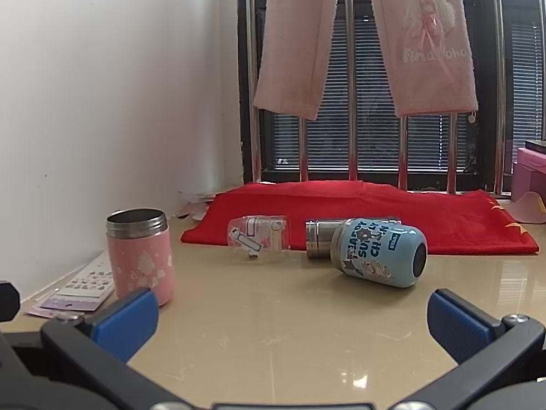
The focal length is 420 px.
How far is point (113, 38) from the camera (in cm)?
67.8
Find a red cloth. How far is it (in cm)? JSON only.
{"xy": [470, 223], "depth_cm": 76.6}
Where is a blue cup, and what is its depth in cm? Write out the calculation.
Location: (377, 250)
Opposite edges: (333, 239), (425, 262)
Size in pixels = √((425 - 333)² + (262 - 239)²) = 95 px
Actual size ≈ 12.8 cm
Depth = focal length · actual size / size in pixels = 420 · 12.8 / 95 = 56.6 cm
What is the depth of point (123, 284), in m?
0.464
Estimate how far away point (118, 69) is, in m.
0.705
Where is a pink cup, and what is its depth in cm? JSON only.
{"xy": [139, 248], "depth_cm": 45.6}
